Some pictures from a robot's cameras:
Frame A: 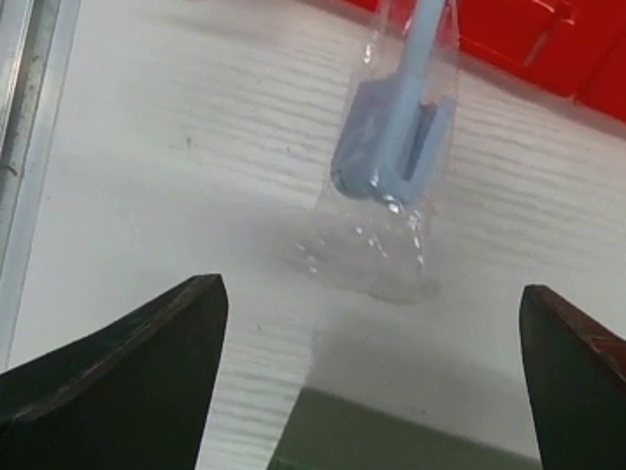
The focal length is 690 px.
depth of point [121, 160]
Roughly 23.2 centimeters.
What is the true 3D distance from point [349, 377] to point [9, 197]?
Roughly 13.3 centimeters.
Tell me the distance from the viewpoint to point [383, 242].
Roughly 22.4 centimeters.
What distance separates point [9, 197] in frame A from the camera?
Roughly 25.1 centimeters.
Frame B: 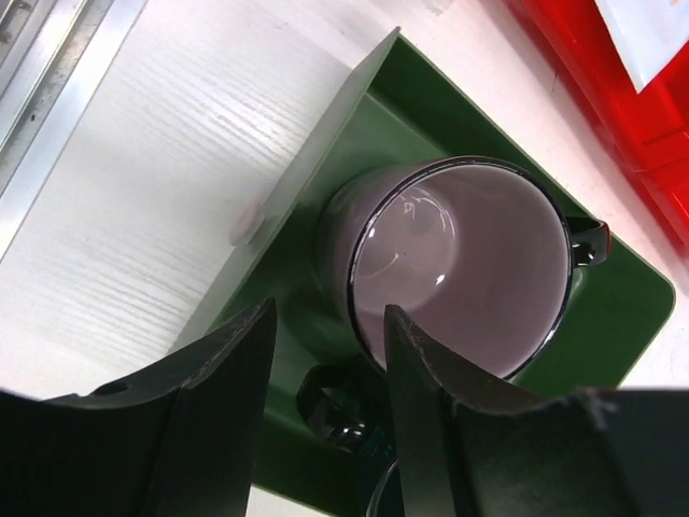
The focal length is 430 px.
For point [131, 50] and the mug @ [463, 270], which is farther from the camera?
The mug @ [463, 270].
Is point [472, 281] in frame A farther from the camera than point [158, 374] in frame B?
Yes.
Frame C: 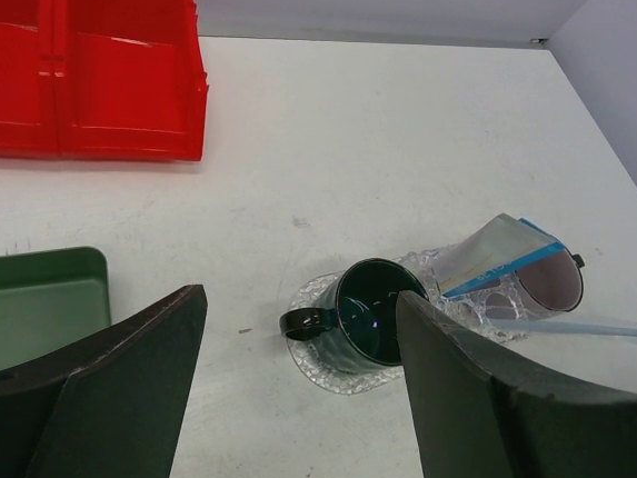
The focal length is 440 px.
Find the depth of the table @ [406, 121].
Roughly 58.8 centimeters.
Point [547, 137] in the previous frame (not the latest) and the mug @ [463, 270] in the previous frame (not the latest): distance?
Roughly 9.6 centimeters.
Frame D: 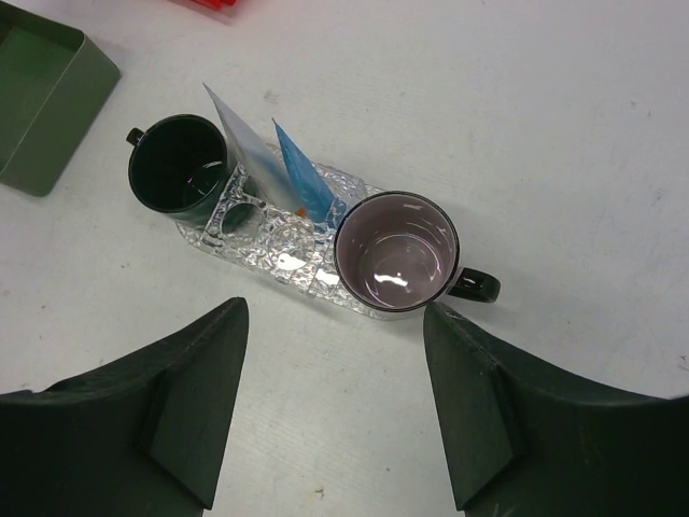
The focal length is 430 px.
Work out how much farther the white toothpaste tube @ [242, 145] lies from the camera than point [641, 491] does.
Roughly 21.2 centimeters.
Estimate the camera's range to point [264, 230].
Roughly 35.1 centimeters.
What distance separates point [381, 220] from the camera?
Roughly 34.5 centimeters.
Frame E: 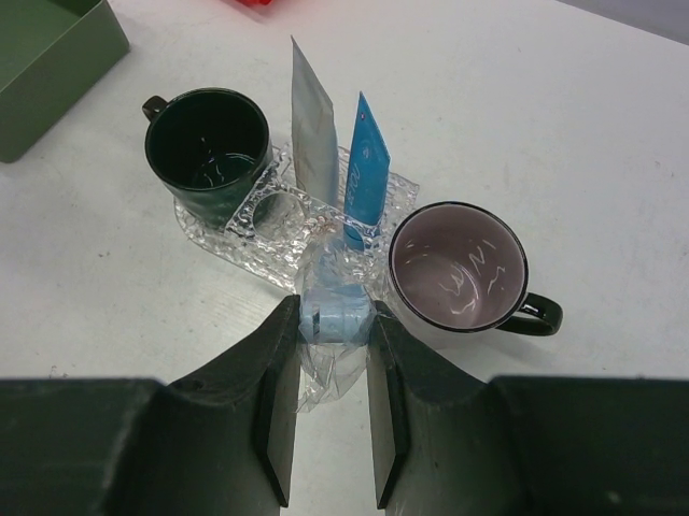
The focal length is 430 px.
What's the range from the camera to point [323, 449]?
Roughly 31.2 centimeters.
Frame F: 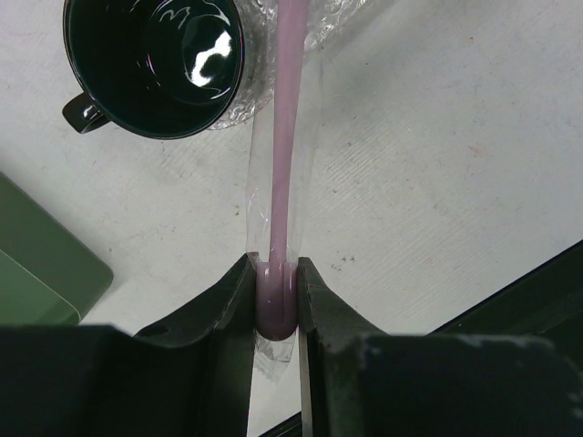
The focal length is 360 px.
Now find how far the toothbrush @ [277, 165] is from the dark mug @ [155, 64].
Roughly 16.7 centimeters.
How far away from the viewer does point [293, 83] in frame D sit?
Roughly 45.4 centimeters.
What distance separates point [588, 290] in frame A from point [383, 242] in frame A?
Roughly 6.9 centimeters.
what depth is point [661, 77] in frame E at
Roughly 44.0 centimeters.
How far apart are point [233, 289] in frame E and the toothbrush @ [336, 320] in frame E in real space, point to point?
Roughly 23.9 centimeters.
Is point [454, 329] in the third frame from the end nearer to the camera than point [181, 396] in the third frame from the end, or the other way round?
Point [181, 396] in the third frame from the end.
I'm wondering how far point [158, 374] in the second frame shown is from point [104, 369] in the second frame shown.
Roughly 15.7 centimeters.
